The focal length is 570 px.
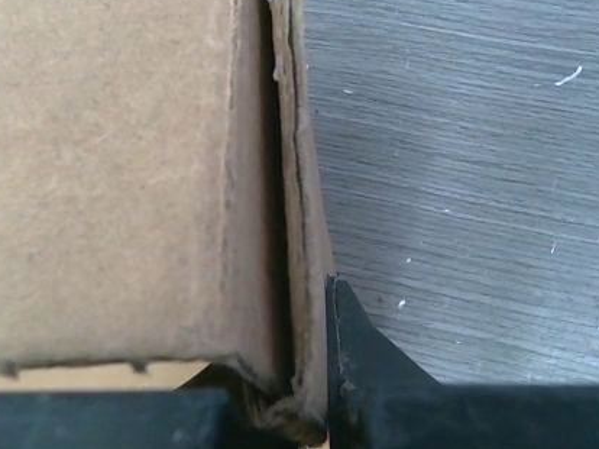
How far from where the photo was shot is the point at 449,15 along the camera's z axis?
23.1 cm

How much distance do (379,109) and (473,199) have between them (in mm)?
53

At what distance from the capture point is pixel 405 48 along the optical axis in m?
0.23

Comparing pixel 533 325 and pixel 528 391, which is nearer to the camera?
pixel 528 391

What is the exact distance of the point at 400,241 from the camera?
230mm

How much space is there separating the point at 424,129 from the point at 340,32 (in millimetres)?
56

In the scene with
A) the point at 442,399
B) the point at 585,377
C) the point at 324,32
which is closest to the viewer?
the point at 442,399

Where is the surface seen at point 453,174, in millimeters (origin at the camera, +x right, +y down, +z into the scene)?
(62, -20, 227)

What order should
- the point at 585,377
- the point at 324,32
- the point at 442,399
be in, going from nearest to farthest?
the point at 442,399
the point at 585,377
the point at 324,32

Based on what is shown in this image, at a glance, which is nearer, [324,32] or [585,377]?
[585,377]

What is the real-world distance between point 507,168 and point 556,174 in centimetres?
1.9

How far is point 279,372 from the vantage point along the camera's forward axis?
88 millimetres

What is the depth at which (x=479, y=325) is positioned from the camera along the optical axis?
0.726 feet

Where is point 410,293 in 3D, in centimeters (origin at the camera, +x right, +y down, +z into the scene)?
(4.5, 2.8, 22.8)

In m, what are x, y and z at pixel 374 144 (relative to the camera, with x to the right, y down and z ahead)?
(0.031, -0.033, 0.235)

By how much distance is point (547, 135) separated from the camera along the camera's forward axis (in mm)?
219

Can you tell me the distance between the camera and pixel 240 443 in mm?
47

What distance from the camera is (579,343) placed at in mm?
212

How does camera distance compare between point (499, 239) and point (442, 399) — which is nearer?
point (442, 399)

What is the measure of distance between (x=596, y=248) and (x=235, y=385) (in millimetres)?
181

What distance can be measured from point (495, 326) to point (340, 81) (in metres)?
0.12

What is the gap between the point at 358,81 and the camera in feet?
0.78
